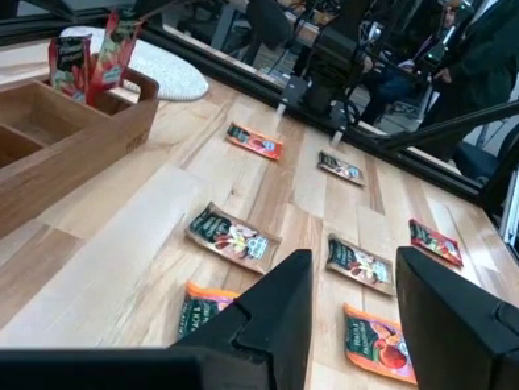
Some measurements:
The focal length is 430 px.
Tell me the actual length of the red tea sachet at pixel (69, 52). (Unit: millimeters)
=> It measures roughly 48 mm.
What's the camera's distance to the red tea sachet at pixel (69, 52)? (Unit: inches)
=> It's about 14.0 in away.
